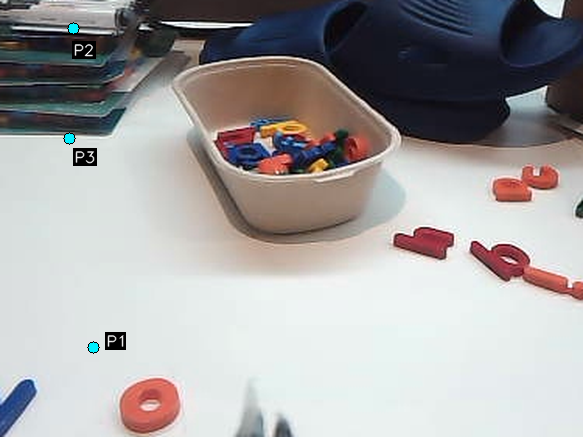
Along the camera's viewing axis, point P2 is 56.3 centimeters out.
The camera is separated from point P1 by 34.6 centimeters.
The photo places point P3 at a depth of 53.6 centimeters.
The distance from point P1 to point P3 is 23.6 centimeters.
